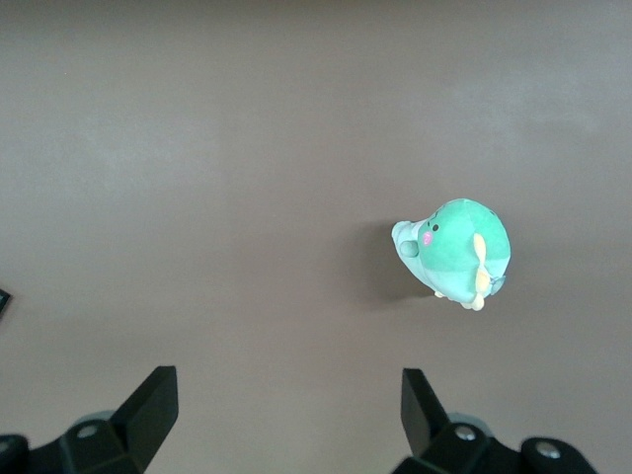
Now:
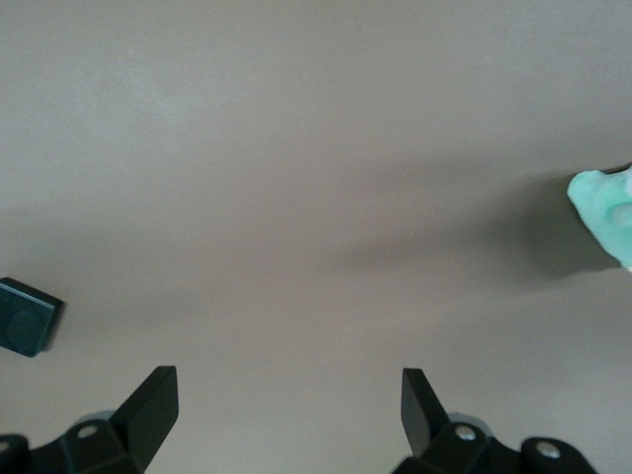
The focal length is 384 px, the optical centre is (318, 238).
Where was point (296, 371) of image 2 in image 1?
[190, 366]
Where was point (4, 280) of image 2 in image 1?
out of view
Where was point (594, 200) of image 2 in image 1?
[398, 240]
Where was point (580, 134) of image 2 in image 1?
[397, 196]
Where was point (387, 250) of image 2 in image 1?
[262, 270]
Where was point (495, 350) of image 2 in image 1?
[347, 357]
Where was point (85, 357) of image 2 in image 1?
[21, 343]
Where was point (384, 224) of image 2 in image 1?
[259, 251]
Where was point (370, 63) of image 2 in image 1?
[250, 139]
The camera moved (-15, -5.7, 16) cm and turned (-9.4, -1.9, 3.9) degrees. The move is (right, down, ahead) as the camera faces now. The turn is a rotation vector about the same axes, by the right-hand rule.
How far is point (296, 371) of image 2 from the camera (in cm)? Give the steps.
In image 1: (190, 366)
Lens distortion: small
Without the rotation = (190, 366) rotated by (9.4, 1.9, -3.9) degrees = (215, 306)
Parallax in x = 215 - 296 = -81 px
Pixels from centre = 215 - 318 = -103 px
Depth = (focal length * move right - pixels from centre * move ahead) / parallax = (384 * (-15) - (-103) * 16) / (-81) = (-5760 - (-1648)) / (-81) = -4112 / (-81) = 50.8 cm
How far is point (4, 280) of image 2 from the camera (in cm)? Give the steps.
In image 1: out of view, so can't triangulate
Depth ≈ 45.5 cm
